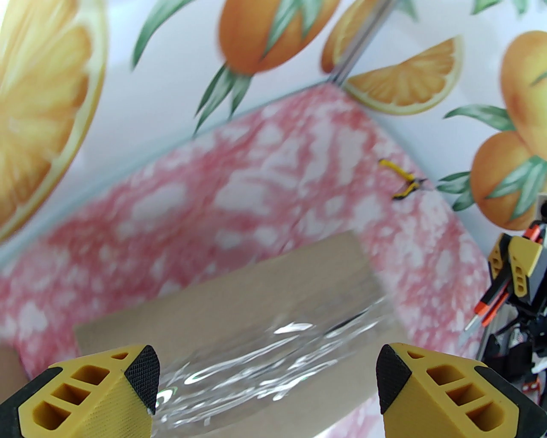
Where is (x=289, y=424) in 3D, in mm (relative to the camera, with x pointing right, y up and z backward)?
(15, -136, -156)

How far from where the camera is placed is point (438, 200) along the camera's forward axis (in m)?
0.603

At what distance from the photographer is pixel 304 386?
0.171 m

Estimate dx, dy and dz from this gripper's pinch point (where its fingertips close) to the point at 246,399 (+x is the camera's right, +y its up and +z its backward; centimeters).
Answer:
(-0.8, -6.8, -6.4)

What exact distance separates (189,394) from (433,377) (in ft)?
0.458

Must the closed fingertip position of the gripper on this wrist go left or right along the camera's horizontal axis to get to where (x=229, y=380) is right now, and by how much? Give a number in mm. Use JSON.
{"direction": "left", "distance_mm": 18}

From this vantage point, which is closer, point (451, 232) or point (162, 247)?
point (162, 247)

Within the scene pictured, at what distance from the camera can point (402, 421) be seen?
65 millimetres

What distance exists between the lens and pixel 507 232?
55.0 cm

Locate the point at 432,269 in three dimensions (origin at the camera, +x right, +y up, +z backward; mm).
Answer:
(328, -97, -494)

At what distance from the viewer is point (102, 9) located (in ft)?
0.521

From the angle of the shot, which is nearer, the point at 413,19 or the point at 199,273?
the point at 199,273

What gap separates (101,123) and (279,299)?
275mm

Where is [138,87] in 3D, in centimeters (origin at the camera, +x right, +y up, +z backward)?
(-14.8, 15.3, -28.0)

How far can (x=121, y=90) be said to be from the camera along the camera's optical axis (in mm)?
262

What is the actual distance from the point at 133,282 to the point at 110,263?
0.126 feet

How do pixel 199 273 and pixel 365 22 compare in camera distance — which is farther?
pixel 365 22

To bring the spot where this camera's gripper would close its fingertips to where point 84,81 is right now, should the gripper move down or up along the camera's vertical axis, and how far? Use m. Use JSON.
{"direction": "up", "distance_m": 0.182}

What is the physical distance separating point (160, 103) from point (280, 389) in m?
0.347

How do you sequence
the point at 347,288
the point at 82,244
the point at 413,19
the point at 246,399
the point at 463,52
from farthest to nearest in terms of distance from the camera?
the point at 413,19, the point at 463,52, the point at 82,244, the point at 347,288, the point at 246,399

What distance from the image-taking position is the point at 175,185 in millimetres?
389

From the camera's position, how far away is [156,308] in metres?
0.169

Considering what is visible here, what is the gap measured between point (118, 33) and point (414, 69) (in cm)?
61.6

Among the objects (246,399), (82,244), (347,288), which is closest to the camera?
(246,399)

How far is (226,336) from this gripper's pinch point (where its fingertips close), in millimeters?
87

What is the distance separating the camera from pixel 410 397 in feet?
0.210

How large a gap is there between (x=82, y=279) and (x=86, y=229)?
6.6 centimetres
